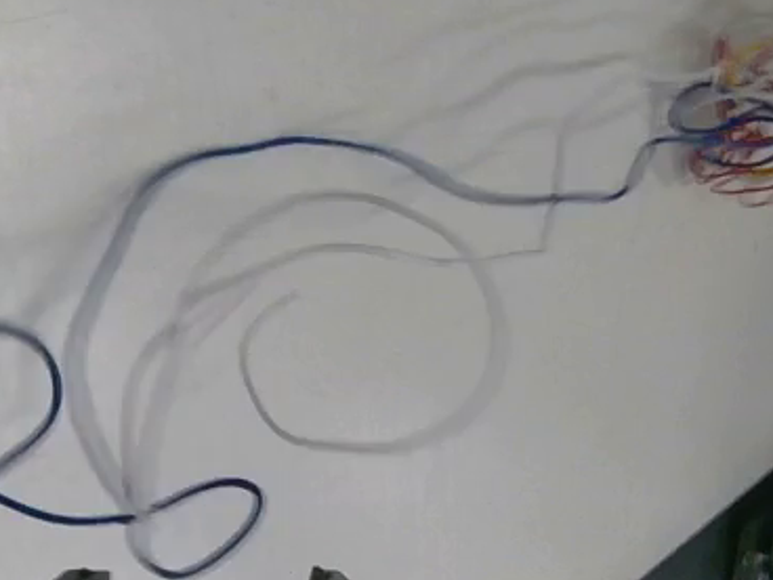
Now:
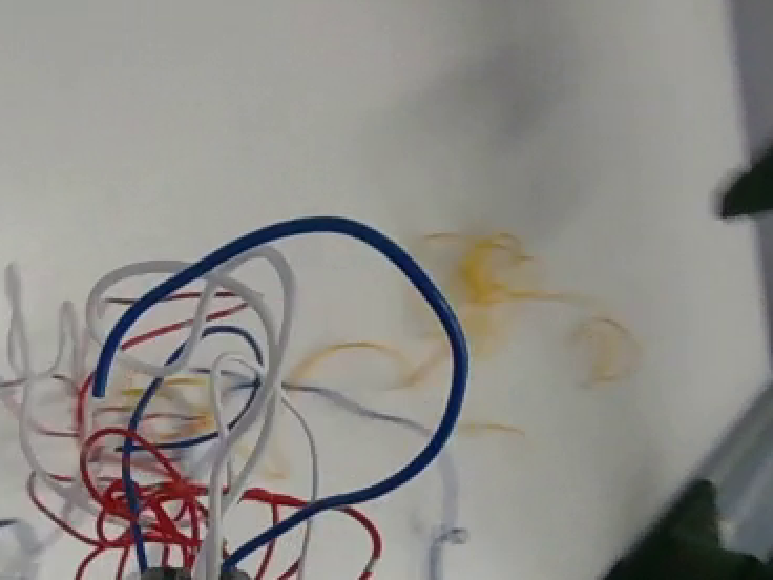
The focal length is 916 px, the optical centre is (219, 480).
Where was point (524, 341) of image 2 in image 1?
out of view
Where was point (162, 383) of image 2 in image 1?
moved
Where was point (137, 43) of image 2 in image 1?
out of view
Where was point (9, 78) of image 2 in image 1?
out of view
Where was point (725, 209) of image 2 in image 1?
out of view
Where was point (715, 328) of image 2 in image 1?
out of view
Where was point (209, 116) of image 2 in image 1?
out of view
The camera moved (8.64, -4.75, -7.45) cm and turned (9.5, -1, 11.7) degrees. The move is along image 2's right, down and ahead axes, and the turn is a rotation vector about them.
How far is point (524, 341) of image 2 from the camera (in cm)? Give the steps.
In image 1: out of view, so can't triangulate
Depth ~ 54.9 cm
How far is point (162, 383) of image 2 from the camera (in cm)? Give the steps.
In image 1: it moved, so can't triangulate
Depth ~ 38.5 cm
